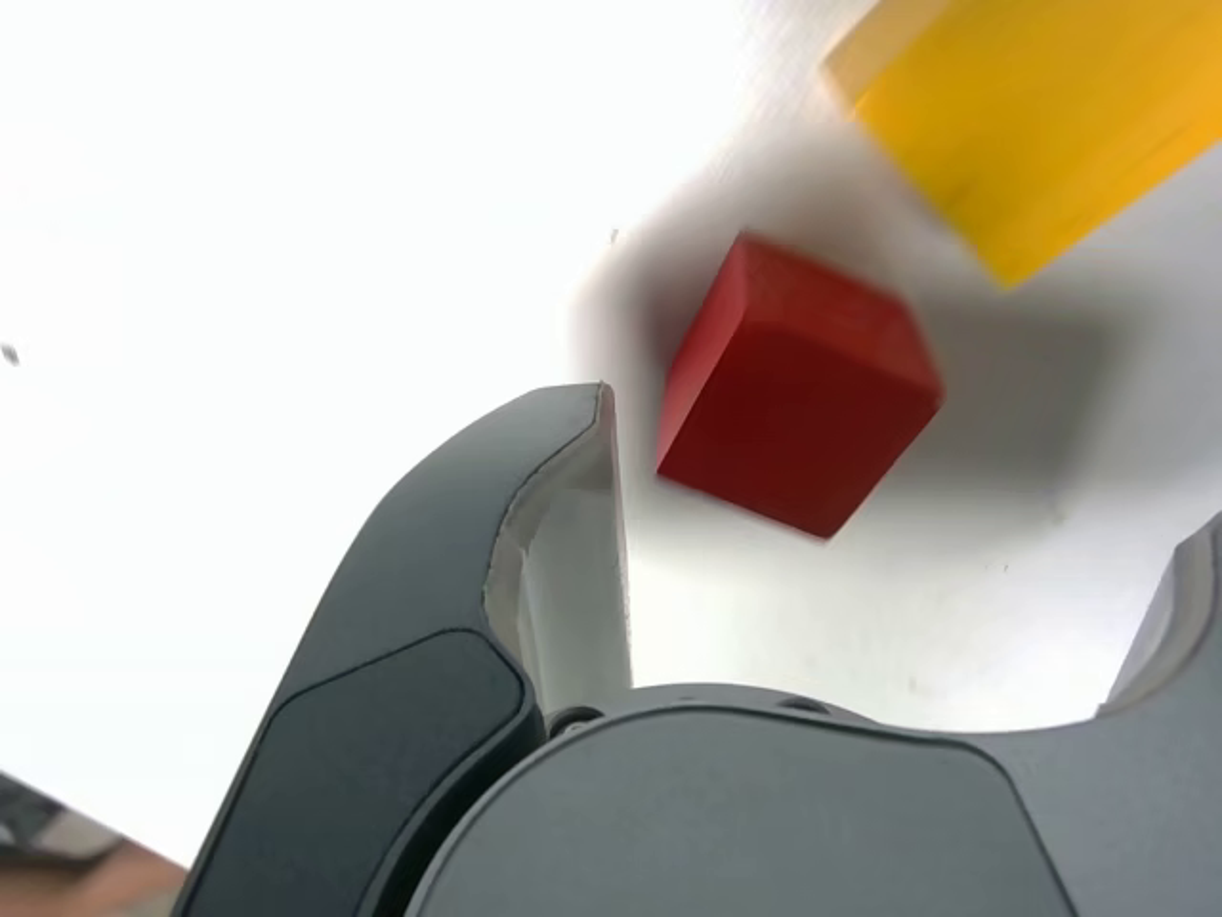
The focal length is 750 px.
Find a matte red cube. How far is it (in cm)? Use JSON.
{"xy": [804, 383], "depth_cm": 13.2}
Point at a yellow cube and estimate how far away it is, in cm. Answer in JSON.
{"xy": [1033, 115], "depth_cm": 10.1}
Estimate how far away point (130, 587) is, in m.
0.260
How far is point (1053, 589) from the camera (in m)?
0.203
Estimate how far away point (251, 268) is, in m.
0.177
